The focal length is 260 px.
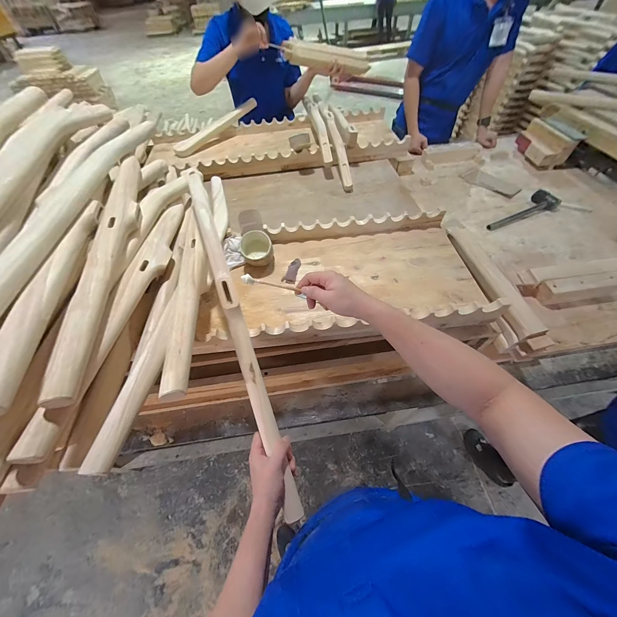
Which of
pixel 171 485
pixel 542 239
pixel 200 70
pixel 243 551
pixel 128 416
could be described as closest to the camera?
pixel 243 551

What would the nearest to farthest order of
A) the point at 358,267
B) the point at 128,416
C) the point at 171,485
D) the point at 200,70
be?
the point at 128,416 → the point at 358,267 → the point at 200,70 → the point at 171,485

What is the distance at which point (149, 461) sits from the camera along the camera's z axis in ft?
3.84

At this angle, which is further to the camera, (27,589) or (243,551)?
(27,589)

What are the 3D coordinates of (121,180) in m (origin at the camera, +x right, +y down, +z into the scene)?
(-0.419, -0.286, 0.582)

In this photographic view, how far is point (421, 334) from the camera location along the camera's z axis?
0.37 metres

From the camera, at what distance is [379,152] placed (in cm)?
100.0

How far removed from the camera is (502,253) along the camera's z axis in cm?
93.2

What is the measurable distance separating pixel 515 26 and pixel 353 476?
6.442ft

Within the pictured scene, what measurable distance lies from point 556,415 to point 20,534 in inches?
74.70

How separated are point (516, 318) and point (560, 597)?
535mm

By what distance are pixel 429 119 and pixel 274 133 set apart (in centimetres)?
79.3

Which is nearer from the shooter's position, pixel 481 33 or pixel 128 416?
pixel 128 416

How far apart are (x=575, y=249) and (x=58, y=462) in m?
1.52

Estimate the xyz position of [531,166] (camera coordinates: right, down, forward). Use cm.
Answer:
(103.6, -66.0, 120.4)

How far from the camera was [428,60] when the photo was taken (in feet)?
3.68

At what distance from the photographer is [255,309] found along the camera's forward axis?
0.62 metres

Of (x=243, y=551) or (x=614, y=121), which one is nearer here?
(x=243, y=551)

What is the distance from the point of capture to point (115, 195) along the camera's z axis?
563mm

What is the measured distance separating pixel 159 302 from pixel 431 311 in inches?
22.31

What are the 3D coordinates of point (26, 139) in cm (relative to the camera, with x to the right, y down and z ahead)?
(-56.1, -33.6, 51.5)

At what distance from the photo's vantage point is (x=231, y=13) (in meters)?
1.02

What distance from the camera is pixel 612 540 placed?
16.8 cm
